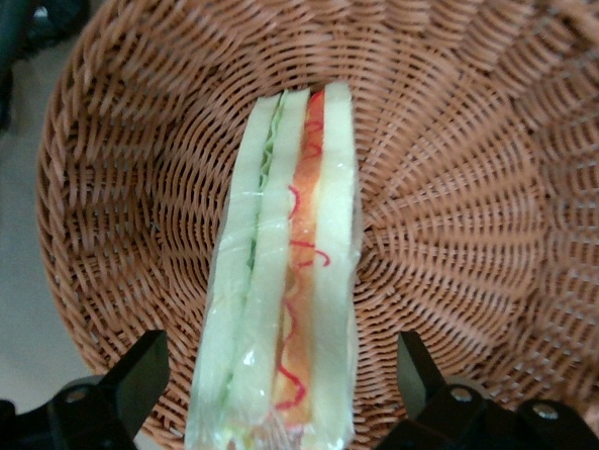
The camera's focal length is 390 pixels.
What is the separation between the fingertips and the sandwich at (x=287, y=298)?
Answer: 3.7 centimeters
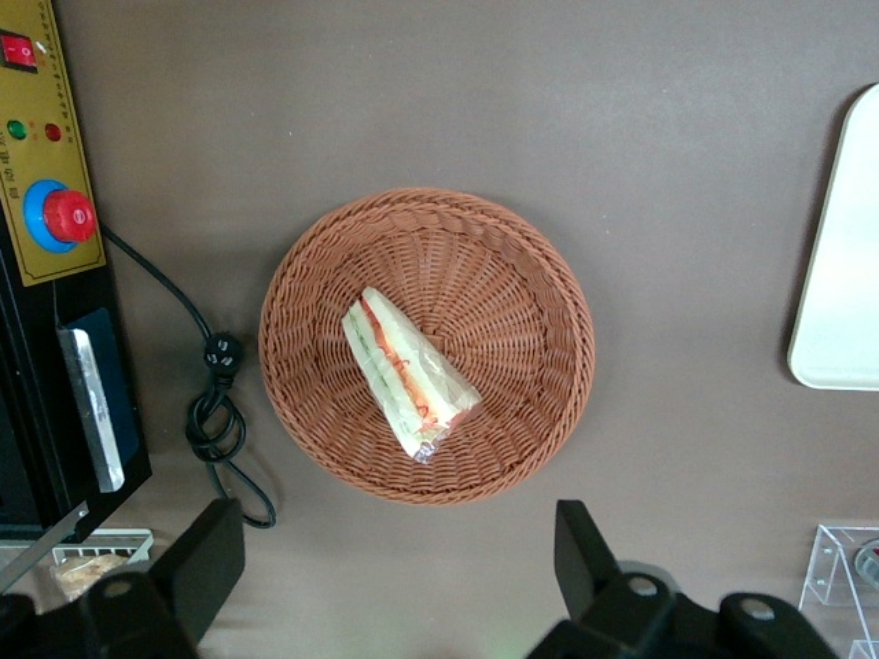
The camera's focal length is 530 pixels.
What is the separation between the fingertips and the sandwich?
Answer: 26.5 centimeters
